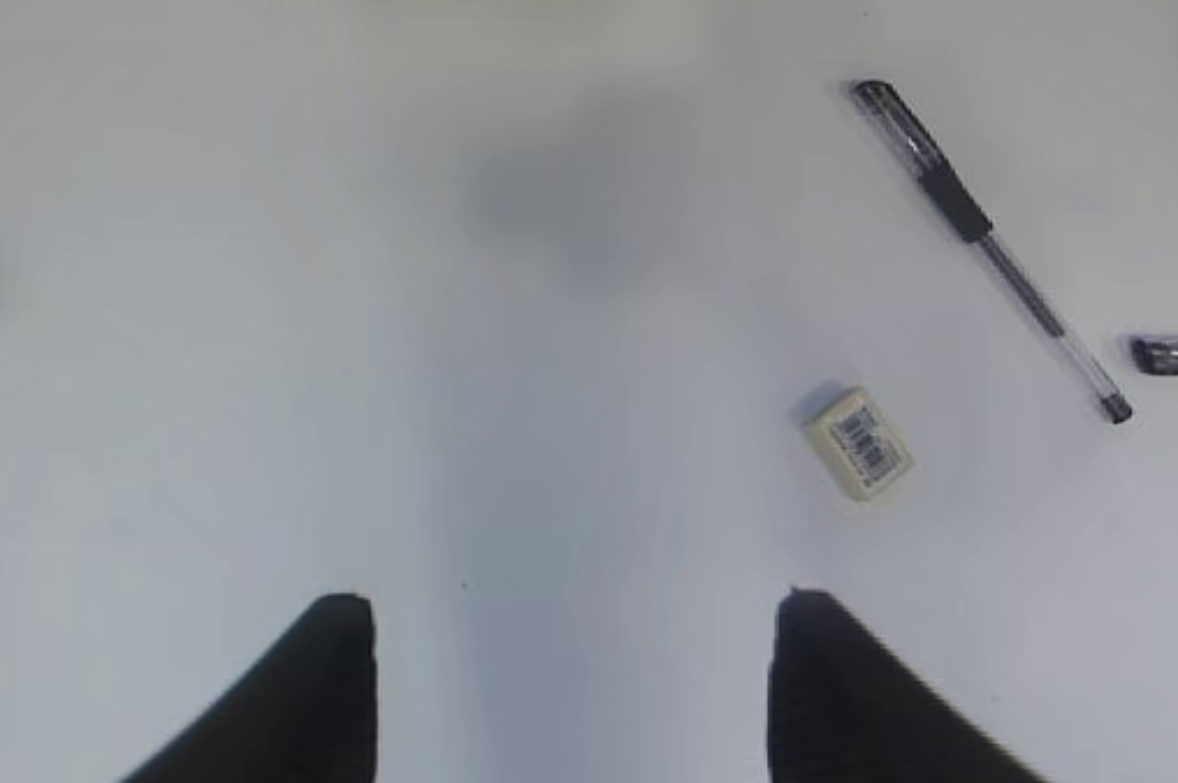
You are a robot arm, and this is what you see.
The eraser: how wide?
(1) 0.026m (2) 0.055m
1

